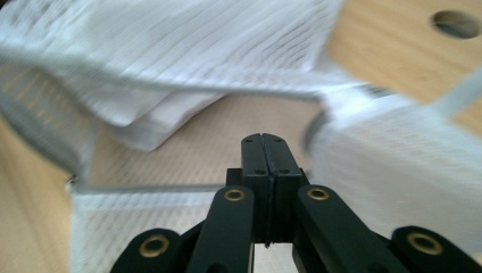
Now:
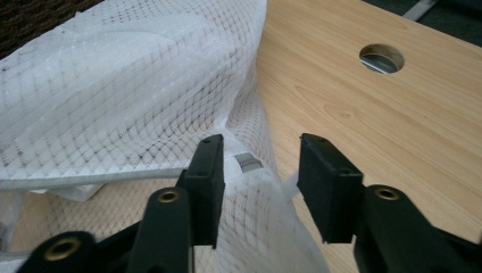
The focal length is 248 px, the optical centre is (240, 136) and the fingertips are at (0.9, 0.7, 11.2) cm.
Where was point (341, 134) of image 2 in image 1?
[422, 96]
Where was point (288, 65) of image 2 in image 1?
[354, 28]
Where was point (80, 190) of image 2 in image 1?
[153, 132]
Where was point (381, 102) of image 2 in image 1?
[460, 67]
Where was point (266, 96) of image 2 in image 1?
[334, 57]
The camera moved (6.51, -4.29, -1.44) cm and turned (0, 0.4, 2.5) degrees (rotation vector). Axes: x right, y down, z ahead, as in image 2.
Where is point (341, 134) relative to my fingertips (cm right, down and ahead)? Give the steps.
Same point in image 1: (422, 96)
Lens distortion: small
Without the rotation = (422, 96) rotated by (0, -0.4, -2.5) degrees = (417, 88)
Parallax in x = 417 − 341 = 76 px
Pixels from centre = 417 − 240 = 177 px
Depth = (focal length × move right − pixels from centre × move ahead) ÷ parallax = (248 × 6.51 − 177 × (-1.44)) ÷ 76 = (1614.48 − (-254.88)) ÷ 76 = 1869.36 ÷ 76 = 24.6 cm
Right of the camera = (x − centre x) × depth ÷ focal length = (341 − 240) × 24.6 ÷ 248 = 10.0 cm
Down from the camera = (y − centre y) × depth ÷ focal length = (134 − 136) × 24.6 ÷ 248 = -0.2 cm
From the fingertips = (right, down, depth) − fingertips = (10.0, -0.2, 24.6) − (0.9, 0.7, 11.2) = (9.1, -0.9, 13.4) cm
Between the fingers? no
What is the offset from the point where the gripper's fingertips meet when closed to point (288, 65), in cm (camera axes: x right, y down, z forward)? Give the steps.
Same point in image 1: (354, 28)
Lens distortion: small
Without the rotation = (354, 28) rotated by (0, -0.4, -2.5) degrees = (347, 24)
Parallax in x = 347 − 288 = 59 px
Pixels from centre = 347 − 240 = 107 px
Depth = (focal length × move right − pixels from centre × move ahead) ÷ parallax = (248 × 6.51 − 107 × (-1.44)) ÷ 59 = (1614.48 − (-154.08)) ÷ 59 = 1768.56 ÷ 59 = 30.0 cm
Right of the camera = (x − centre x) × depth ÷ focal length = (288 − 240) × 30.0 ÷ 248 = 5.8 cm
Down from the camera = (y − centre y) × depth ÷ focal length = (65 − 136) × 30.0 ÷ 248 = -8.6 cm
From the fingertips = (right, down, depth) − fingertips = (5.8, -8.6, 30.0) − (0.9, 0.7, 11.2) = (4.9, -9.3, 18.8) cm
Between the fingers? no
